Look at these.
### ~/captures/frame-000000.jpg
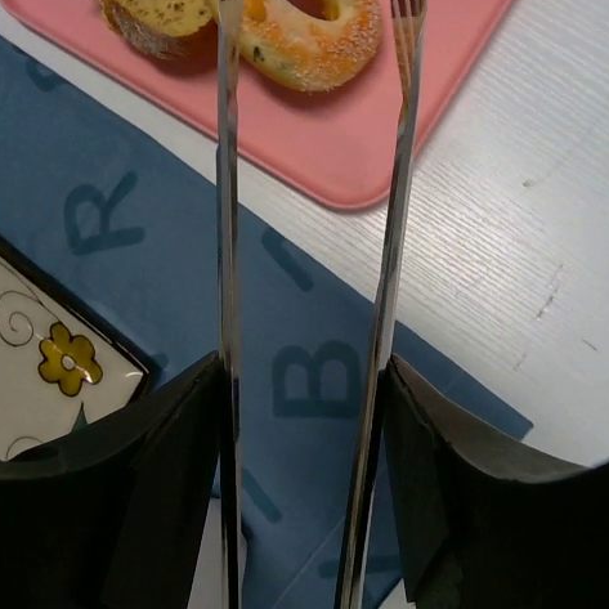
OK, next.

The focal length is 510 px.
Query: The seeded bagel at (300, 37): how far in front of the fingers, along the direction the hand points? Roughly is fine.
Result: about 18 cm
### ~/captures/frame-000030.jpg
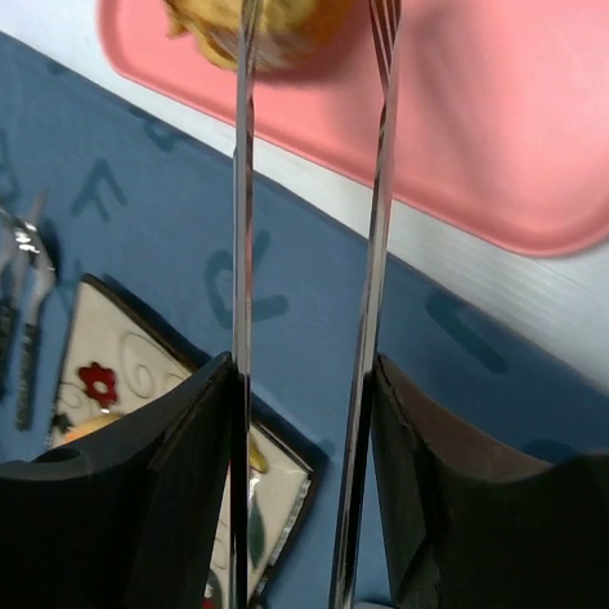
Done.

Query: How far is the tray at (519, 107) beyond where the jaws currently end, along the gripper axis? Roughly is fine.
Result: about 10 cm
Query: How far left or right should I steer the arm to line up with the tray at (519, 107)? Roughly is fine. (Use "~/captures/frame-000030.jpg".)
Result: right 8 cm
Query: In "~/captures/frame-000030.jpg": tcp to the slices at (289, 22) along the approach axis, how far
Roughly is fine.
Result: about 12 cm
